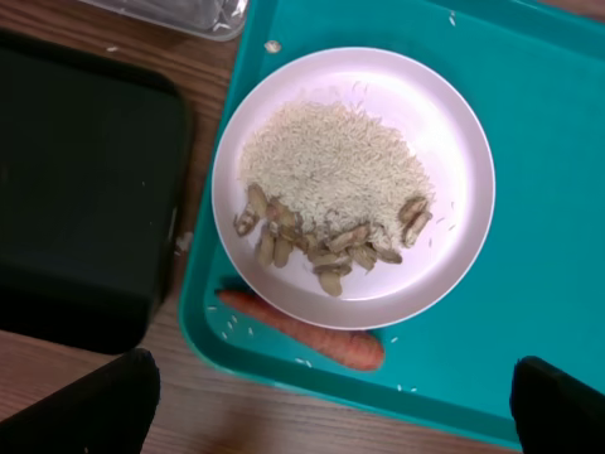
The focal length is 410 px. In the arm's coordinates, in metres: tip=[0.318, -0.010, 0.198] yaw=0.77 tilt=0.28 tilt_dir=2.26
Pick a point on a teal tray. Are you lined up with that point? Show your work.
Teal tray: pixel (591, 100)
Going straight down, the gripper lands at: (329, 230)
Error right in the image ≈ 0.180 m
Error up in the image ≈ 0.089 m
Image right, in the arm's axes = (cos(yaw), sin(yaw)) = (cos(0.77), sin(0.77)) = (0.718, 0.696)
Image up, in the arm's axes = (-sin(yaw), cos(yaw)) = (-0.696, 0.718)
Move = error right · image right + error up · image up = 0.180 · (0.718, 0.696) + 0.089 · (-0.696, 0.718) = (0.067, 0.189) m
Goal = tip + move = (0.318, -0.010) + (0.067, 0.189) = (0.385, 0.179) m
Length of the move = √(0.067² + 0.189²) = 0.201 m
Lined up (within 0.02 m)? 0.201 ≥ 0.02, so no
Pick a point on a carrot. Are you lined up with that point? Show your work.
Carrot: pixel (351, 347)
Going straight down, the gripper lands at: (329, 230)
Error right in the image ≈ 0.016 m
Error up in the image ≈ -0.084 m
Image right, in the arm's axes = (cos(yaw), sin(yaw)) = (cos(0.77), sin(0.77)) = (0.718, 0.696)
Image up, in the arm's axes = (-sin(yaw), cos(yaw)) = (-0.696, 0.718)
Move = error right · image right + error up · image up = 0.016 · (0.718, 0.696) + (-0.084) · (-0.696, 0.718) = (0.070, -0.049) m
Goal = tip + move = (0.318, -0.010) + (0.070, -0.049) = (0.388, -0.059) m
Length of the move = √(0.070² + (-0.049)²) = 0.085 m
Lined up (within 0.02 m)? 0.085 ≥ 0.02, so no
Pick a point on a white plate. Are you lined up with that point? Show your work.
White plate: pixel (376, 77)
Going straight down, the gripper lands at: (329, 230)
Error right in the image ≈ 0.031 m
Error up in the image ≈ 0.101 m
Image right, in the arm's axes = (cos(yaw), sin(yaw)) = (cos(0.77), sin(0.77)) = (0.718, 0.696)
Image up, in the arm's axes = (-sin(yaw), cos(yaw)) = (-0.696, 0.718)
Move = error right · image right + error up · image up = 0.031 · (0.718, 0.696) + 0.101 · (-0.696, 0.718) = (-0.048, 0.094) m
Goal = tip + move = (0.318, -0.010) + (-0.048, 0.094) = (0.270, 0.084) m
Length of the move = √((-0.048)² + 0.094²) = 0.106 m
Lined up (within 0.02 m)? 0.106 ≥ 0.02, so no
